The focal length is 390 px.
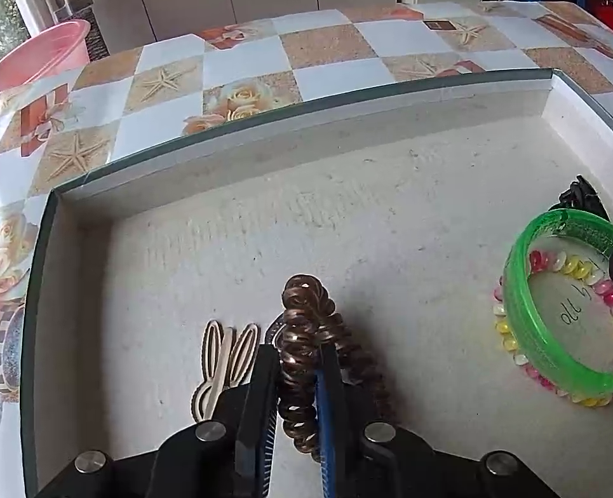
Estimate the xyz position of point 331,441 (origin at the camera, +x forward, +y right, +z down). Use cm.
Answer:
(7.5, 0.5, 4.0)

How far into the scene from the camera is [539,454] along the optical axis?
106 mm

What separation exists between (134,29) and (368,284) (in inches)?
53.80

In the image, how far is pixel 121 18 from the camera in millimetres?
1047

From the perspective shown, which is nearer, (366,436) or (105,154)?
(366,436)

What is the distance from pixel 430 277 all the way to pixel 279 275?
0.199 ft

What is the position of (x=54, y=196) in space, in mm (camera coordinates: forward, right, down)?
(160, -121, -26)

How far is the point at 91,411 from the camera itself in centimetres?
13.0

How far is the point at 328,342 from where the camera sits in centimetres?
12.0

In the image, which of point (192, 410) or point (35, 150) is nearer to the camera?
point (192, 410)

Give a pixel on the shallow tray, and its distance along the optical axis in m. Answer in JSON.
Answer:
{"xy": [307, 126], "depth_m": 0.177}

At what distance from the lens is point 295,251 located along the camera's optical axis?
16.4 centimetres

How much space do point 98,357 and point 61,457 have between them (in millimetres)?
48

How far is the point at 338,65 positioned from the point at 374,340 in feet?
0.644

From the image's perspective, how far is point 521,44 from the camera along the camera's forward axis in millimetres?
260

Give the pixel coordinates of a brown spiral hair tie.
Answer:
(309, 323)

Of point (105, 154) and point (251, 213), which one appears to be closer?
point (251, 213)

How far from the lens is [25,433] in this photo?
0.096 m

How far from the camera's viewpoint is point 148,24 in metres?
1.102
